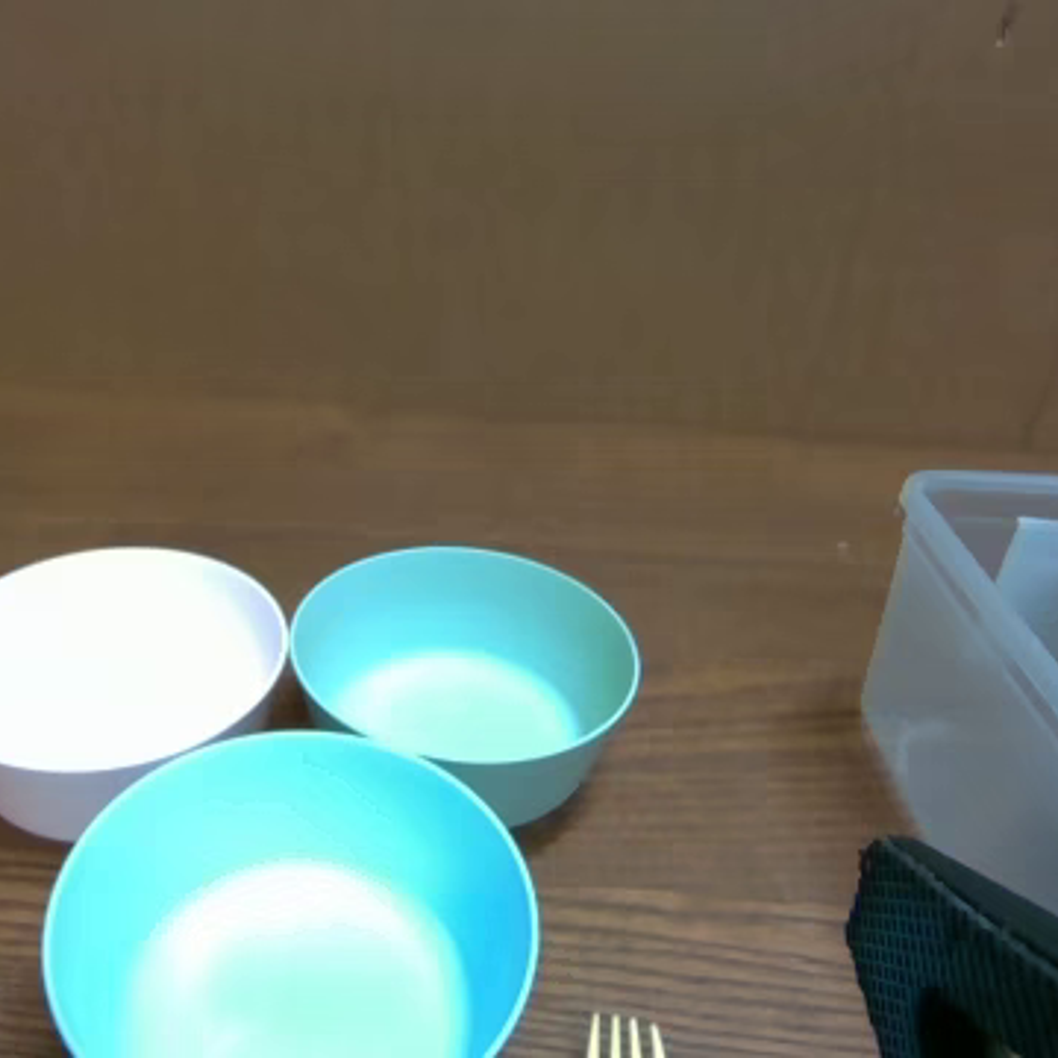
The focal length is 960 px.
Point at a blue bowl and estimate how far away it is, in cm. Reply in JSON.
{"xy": [289, 915], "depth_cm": 27.8}
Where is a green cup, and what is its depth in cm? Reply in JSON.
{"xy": [465, 656], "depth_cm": 38.6}
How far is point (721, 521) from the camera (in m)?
0.512
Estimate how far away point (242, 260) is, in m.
0.580
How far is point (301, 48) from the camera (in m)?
0.519
